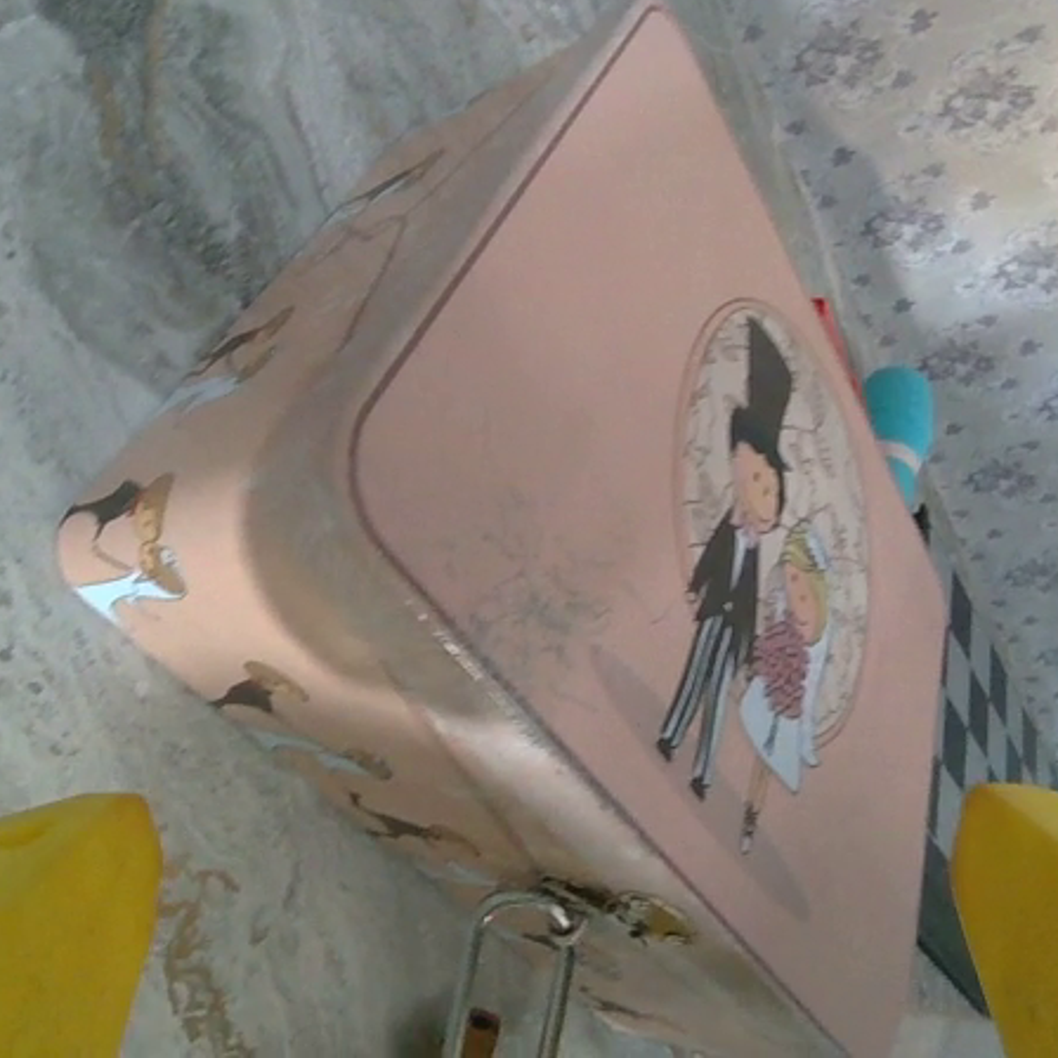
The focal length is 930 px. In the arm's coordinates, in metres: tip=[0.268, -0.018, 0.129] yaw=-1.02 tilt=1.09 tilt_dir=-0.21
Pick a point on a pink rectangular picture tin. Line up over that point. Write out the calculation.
Pink rectangular picture tin: pixel (551, 468)
Going straight down, the gripper lands at: (15, 792)
Offset right in the image ≈ 0.049 m
Offset up in the image ≈ 0.057 m
Image right, in the arm's axes = (cos(yaw), sin(yaw)) = (cos(-1.02), sin(-1.02)) = (0.523, -0.852)
Image up, in the arm's axes = (-sin(yaw), cos(yaw)) = (0.852, 0.523)
Move = offset right × image right + offset up × image up = 0.049 × (0.523, -0.852) + 0.057 × (0.852, 0.523) = (0.074, -0.012) m
New position = tip + move = (0.268, -0.018) + (0.074, -0.012) = (0.342, -0.030) m
Distance to move = √(0.074² + (-0.012)²) = 0.075 m
Lined up before moving (within 0.02 m)? 0.075 ≥ 0.02, so no
